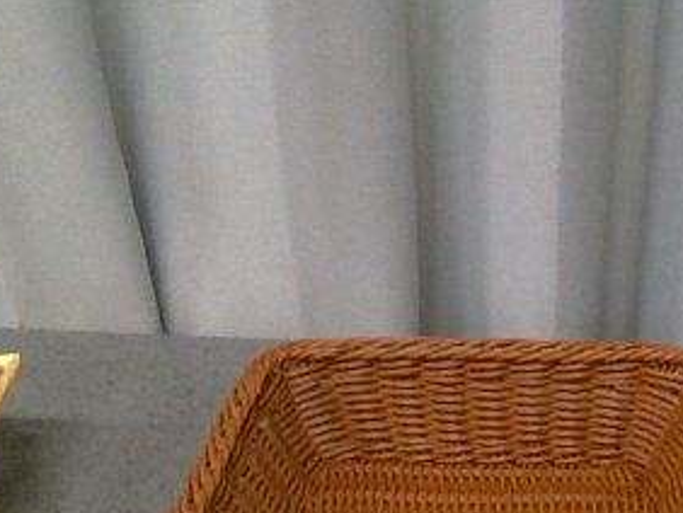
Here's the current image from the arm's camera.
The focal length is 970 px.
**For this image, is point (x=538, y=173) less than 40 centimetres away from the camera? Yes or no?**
No

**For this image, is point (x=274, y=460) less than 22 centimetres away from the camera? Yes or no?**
No

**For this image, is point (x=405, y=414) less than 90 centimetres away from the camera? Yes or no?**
Yes

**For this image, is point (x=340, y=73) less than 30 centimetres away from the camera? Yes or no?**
No

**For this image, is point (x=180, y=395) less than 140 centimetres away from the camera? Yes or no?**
Yes

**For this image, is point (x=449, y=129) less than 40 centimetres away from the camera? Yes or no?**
No

